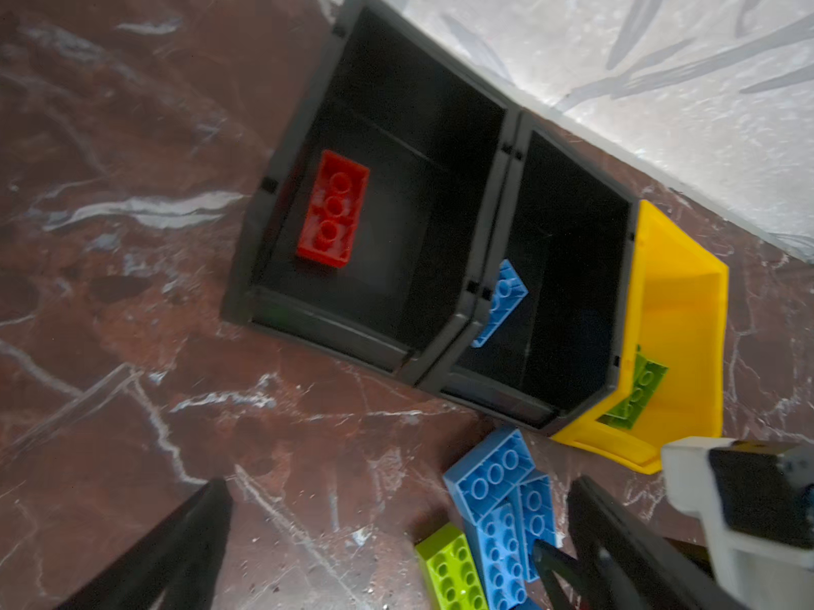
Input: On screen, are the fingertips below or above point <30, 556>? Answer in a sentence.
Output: In the shot, the fingertips are above point <30, 556>.
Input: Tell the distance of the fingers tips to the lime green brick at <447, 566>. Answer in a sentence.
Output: The gap is 17.1 cm.
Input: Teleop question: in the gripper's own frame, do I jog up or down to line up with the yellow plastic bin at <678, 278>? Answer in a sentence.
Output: In the gripper's own frame, the vertical direction toward the yellow plastic bin at <678, 278> is down.
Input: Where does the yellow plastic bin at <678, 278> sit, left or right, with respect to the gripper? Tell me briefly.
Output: Looks like right.
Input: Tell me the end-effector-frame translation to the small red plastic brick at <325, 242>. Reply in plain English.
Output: Should be 4.6 cm to the left, 2.3 cm up and 14.6 cm forward.
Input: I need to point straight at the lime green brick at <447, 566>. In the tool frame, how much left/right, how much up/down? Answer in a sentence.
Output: The sideways and vertical offset from the gripper's axis to the lime green brick at <447, 566> is 3.1 cm to the right and 15.6 cm down.
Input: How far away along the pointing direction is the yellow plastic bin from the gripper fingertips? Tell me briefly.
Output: 22.4 cm more.
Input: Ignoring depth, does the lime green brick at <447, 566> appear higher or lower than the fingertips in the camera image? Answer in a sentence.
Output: In the camera image, the lime green brick at <447, 566> appears lower than the fingertips.
